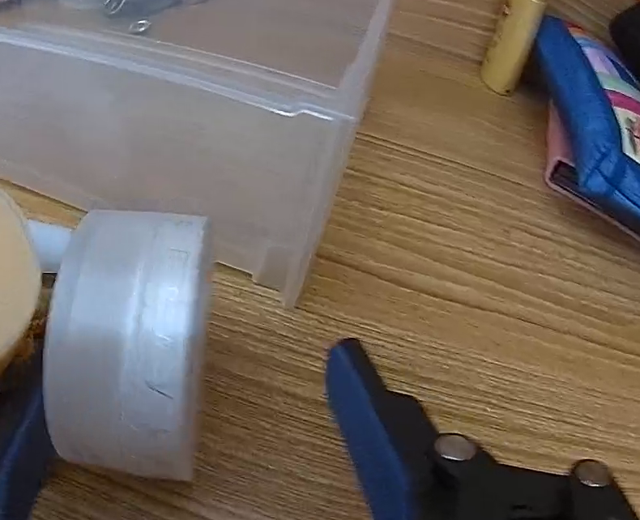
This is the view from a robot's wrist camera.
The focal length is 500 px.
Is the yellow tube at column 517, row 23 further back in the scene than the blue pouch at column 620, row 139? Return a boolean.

True

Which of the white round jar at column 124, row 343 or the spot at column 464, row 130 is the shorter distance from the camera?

The white round jar at column 124, row 343

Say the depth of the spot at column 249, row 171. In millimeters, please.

141 mm

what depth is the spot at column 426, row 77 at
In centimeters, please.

33.3 cm

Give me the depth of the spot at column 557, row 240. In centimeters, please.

24.2 cm

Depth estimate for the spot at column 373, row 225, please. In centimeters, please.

21.5 cm

